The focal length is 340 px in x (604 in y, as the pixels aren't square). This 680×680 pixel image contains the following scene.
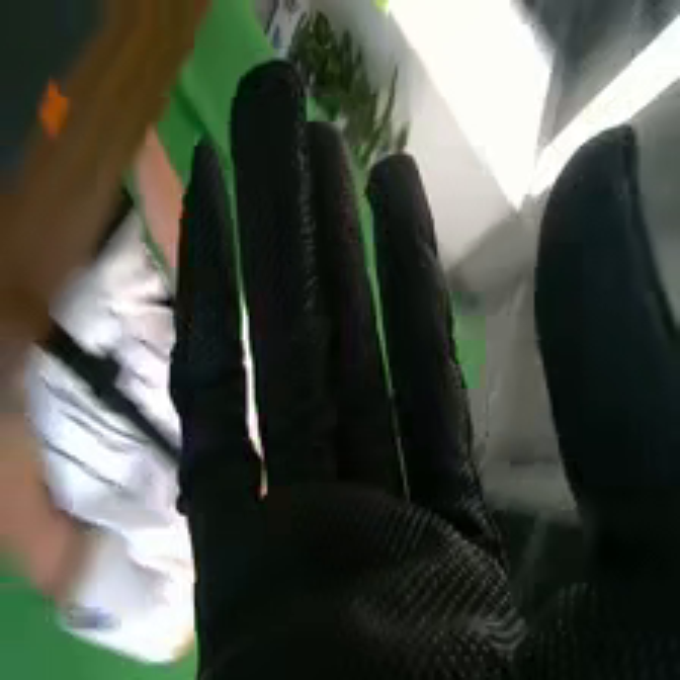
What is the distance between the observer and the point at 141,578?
26.37 inches

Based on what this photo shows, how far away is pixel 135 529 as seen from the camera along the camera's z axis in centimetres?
65.8

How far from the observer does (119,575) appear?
0.65 m

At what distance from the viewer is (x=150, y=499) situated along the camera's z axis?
673 mm

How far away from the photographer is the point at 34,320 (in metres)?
0.34

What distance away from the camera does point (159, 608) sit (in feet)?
2.24

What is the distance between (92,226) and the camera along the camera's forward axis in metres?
0.38

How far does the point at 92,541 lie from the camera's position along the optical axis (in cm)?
62.5
